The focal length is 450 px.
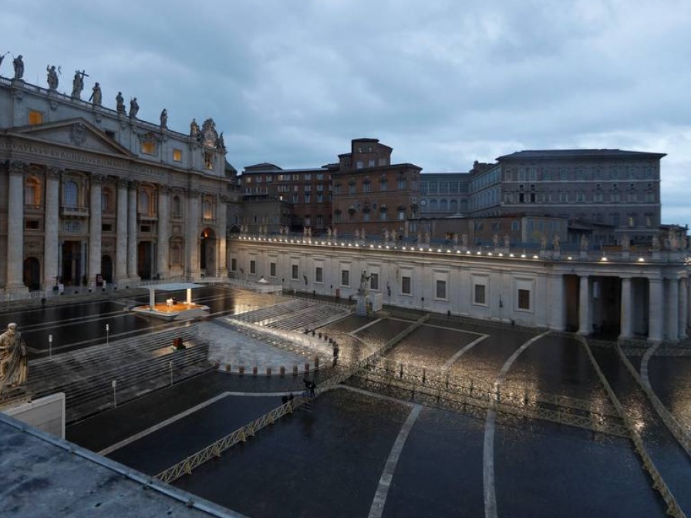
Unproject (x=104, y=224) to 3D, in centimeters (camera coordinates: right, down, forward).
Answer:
(-2700, -383, 4834)

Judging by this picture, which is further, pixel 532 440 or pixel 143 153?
pixel 143 153

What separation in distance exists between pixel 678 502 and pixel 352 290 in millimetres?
40604

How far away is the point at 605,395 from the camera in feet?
83.8

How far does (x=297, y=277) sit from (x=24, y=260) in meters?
30.9

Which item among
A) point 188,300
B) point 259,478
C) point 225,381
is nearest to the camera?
point 259,478

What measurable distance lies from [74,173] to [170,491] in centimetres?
4834

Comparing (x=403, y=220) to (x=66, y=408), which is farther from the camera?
(x=403, y=220)

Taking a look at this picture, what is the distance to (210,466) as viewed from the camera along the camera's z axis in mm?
15709

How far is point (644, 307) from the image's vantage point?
143ft

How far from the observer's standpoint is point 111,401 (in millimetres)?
20473

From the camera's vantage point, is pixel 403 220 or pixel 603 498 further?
pixel 403 220

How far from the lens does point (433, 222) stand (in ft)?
196

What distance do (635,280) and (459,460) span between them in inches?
1399

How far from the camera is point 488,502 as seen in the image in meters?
14.9

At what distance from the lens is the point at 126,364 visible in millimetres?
23953

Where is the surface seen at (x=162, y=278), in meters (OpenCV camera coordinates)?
(-22.44, 2.40, 53.56)

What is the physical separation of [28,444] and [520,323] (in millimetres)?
43395

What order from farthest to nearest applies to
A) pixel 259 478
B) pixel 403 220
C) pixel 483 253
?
pixel 403 220
pixel 483 253
pixel 259 478

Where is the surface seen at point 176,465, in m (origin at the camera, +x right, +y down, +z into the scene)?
(-5.56, 6.79, 14.56)

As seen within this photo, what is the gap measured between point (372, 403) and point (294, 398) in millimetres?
3871

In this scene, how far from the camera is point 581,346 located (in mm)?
36713

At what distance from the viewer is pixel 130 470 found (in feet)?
16.4
